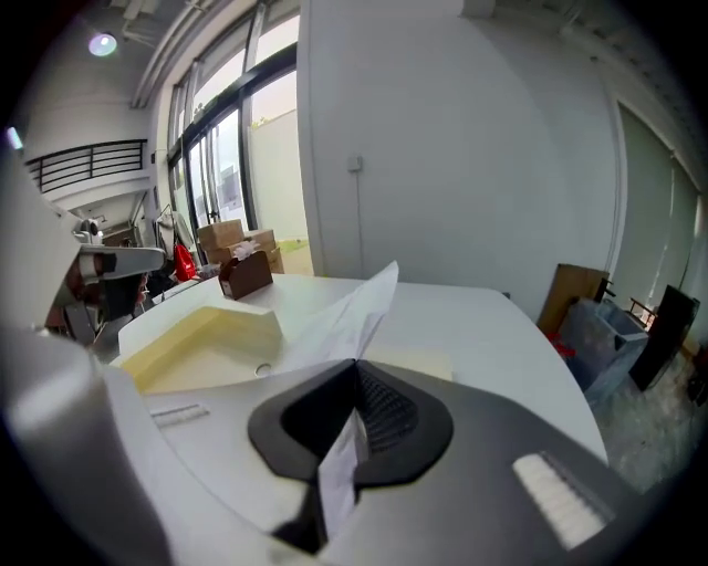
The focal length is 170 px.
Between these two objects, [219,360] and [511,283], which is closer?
[219,360]

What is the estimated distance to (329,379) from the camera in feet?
0.271

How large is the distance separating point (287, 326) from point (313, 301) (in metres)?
0.115

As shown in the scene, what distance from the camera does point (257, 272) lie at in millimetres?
506

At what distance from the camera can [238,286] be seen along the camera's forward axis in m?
0.450

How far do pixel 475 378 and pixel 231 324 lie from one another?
0.458 meters

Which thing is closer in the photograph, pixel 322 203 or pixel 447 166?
pixel 447 166

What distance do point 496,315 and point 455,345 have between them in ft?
0.513

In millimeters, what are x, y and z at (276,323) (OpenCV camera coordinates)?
(-151, 82, 289)

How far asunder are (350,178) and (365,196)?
145 millimetres

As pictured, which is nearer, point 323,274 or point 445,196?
point 445,196

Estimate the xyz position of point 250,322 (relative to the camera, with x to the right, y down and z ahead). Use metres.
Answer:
(-0.206, 0.083, 0.288)

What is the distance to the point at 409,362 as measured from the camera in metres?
0.225

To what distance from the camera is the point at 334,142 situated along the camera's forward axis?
0.840 metres

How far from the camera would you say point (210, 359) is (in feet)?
0.741

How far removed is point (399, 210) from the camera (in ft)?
2.923

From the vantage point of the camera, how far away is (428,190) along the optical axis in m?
0.800
